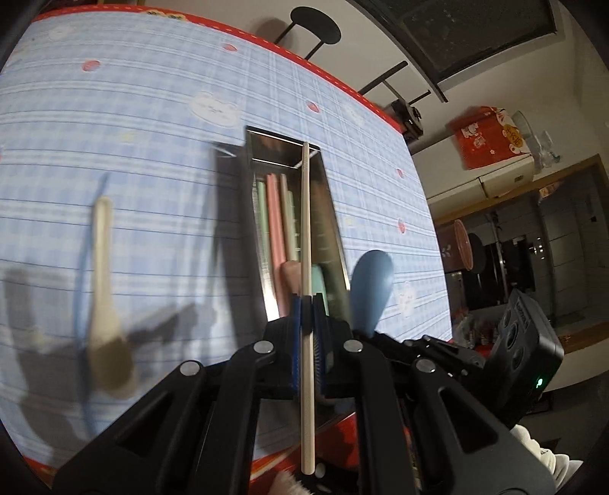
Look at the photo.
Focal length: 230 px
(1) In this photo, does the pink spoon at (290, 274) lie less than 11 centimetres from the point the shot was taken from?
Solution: no
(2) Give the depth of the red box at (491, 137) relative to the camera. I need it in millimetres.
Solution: 1199 millimetres
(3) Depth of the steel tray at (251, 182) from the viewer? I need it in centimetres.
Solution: 18.3 centimetres
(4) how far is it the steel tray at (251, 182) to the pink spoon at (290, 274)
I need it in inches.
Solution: 3.5 inches
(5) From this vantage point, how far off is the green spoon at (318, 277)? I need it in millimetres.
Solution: 231 millimetres
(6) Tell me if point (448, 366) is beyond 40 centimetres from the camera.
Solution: no
